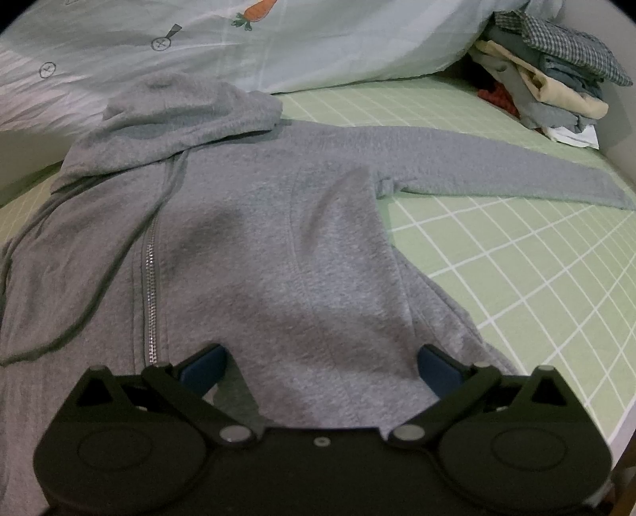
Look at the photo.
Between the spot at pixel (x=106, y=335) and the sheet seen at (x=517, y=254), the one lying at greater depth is the sheet seen at (x=517, y=254).
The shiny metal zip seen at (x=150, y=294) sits 14.8 centimeters from the camera.
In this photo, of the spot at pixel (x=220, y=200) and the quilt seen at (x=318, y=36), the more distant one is the quilt seen at (x=318, y=36).
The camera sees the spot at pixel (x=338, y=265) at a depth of 16.0 centimeters.
